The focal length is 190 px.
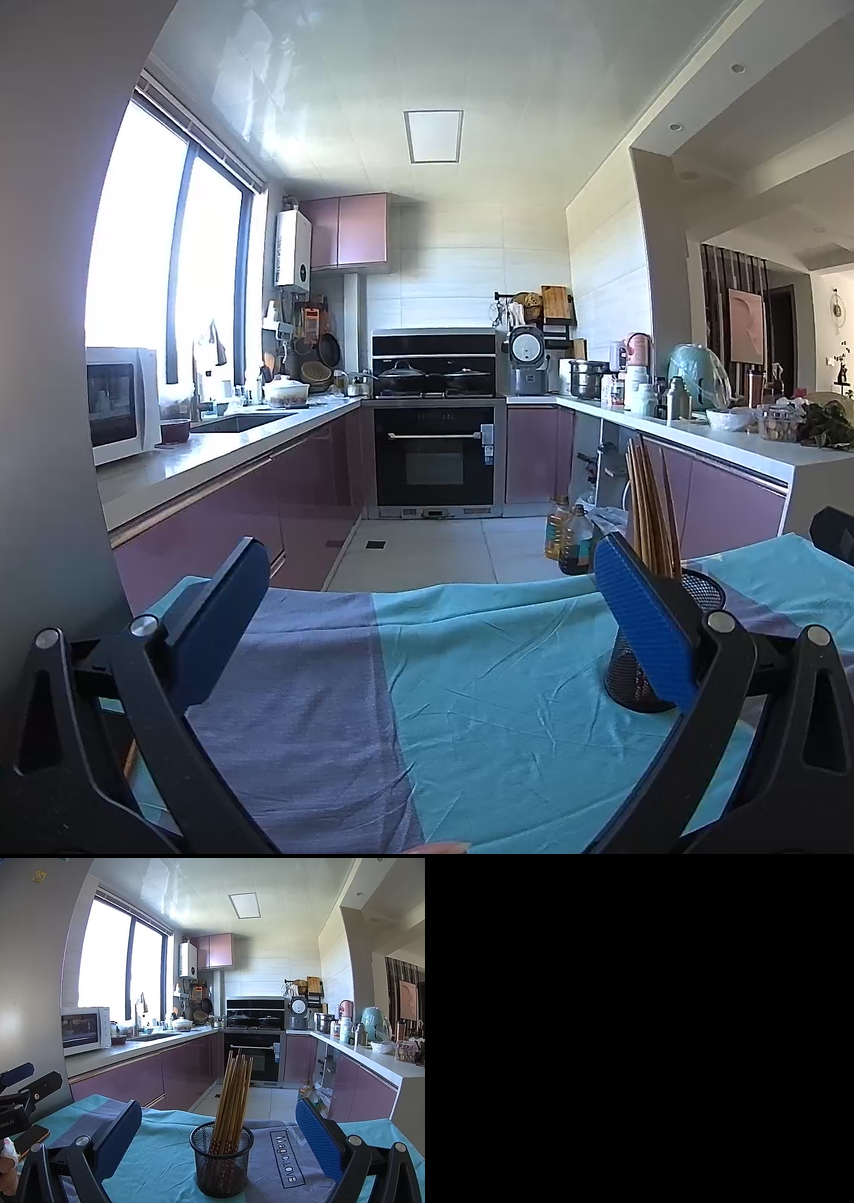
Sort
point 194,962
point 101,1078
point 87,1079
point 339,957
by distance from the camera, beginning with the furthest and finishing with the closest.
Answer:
1. point 194,962
2. point 339,957
3. point 101,1078
4. point 87,1079

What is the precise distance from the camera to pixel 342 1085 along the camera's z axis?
3.383 feet

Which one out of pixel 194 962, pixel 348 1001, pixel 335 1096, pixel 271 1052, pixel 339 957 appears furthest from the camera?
pixel 194 962

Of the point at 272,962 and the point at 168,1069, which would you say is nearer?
the point at 168,1069

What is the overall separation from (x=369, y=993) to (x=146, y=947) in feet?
8.418

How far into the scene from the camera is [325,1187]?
0.592 feet

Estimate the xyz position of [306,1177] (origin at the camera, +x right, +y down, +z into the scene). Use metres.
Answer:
(0.157, 0.241, 0.215)

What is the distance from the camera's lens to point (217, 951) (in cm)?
279.4

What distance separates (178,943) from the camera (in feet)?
8.547

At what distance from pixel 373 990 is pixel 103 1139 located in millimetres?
2128

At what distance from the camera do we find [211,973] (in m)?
3.089

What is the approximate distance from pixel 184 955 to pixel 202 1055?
4.953ft

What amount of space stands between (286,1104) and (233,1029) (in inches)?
46.30

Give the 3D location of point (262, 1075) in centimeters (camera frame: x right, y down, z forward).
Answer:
(68.1, 60.7, 245.1)

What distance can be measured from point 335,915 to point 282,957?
1.255 metres

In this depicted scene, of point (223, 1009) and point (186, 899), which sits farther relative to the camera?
point (223, 1009)

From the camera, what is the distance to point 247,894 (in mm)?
1637

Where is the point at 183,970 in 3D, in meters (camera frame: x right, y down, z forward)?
(-0.420, -0.873, 2.641)

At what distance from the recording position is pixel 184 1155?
30.5 cm

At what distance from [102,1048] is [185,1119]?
31.94 inches

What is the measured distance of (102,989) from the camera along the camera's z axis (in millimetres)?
1511

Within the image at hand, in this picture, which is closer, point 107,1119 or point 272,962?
point 107,1119

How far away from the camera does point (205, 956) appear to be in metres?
2.856
